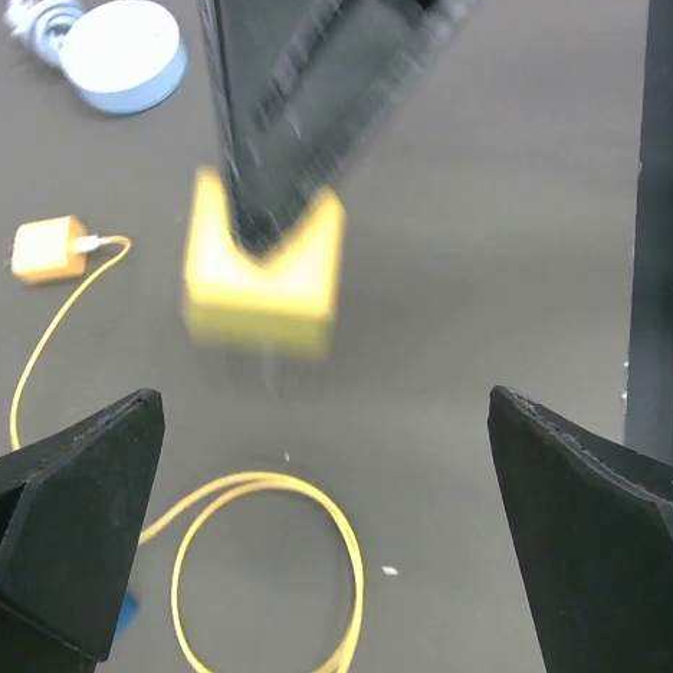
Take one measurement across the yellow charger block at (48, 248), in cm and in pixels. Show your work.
True size ~ 4.4 cm
Edge pixels: (44, 220), (53, 279)
Size in the image = sqrt((53 - 44)**2 + (279 - 220)**2) = 60 px
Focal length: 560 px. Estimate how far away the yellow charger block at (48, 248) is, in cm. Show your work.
Depth = focal length * true size / size in the image = 560 * 4.4 / 60 = 41.1 cm
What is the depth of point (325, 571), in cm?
32.4
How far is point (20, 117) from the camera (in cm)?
50.4
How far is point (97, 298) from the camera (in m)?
0.42
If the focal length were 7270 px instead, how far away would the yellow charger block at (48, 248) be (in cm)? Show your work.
Depth = focal length * true size / size in the image = 7270 * 4.4 / 60 = 533.1 cm
